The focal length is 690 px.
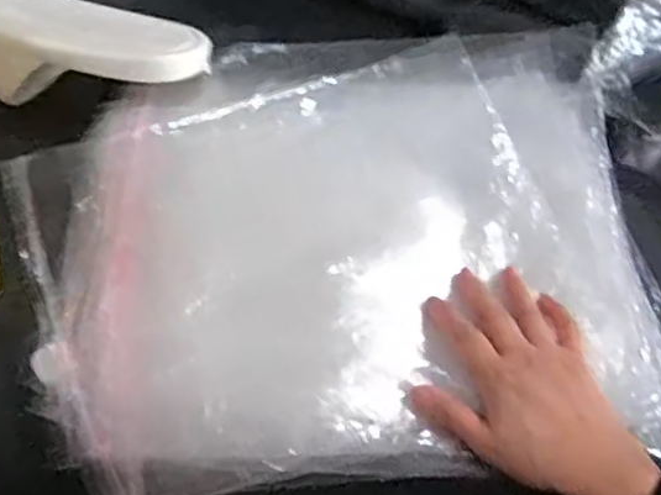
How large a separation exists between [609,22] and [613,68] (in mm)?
38

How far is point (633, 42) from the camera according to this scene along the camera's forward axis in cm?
59.8

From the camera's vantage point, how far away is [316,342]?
0.49 m

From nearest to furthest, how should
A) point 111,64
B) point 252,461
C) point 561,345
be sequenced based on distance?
point 252,461, point 561,345, point 111,64

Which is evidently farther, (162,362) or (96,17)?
(96,17)

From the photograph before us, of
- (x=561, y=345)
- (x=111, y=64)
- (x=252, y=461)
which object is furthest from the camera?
(x=111, y=64)

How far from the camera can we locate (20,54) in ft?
2.00

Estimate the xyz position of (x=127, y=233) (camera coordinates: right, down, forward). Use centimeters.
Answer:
(-14.9, -1.0, 51.2)

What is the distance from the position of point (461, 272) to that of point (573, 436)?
15.1 cm

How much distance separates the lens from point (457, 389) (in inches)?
18.16

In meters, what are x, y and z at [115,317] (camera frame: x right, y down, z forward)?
(-0.147, 0.049, 0.476)

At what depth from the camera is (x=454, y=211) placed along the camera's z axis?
0.55m

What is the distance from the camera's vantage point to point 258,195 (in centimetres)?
54.1

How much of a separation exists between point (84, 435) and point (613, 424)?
1.101 ft

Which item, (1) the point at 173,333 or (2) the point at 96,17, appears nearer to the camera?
(1) the point at 173,333

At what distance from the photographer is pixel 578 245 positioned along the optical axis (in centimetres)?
53.1

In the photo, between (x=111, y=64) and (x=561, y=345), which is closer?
(x=561, y=345)

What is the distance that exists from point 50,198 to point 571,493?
410 mm

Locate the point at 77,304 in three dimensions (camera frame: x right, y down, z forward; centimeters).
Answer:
(-17.3, 3.9, 47.7)

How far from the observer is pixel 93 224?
51.1cm

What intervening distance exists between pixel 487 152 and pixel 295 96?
0.17 metres

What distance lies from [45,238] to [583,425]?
15.19 inches

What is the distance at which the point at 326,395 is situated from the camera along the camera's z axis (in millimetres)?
466
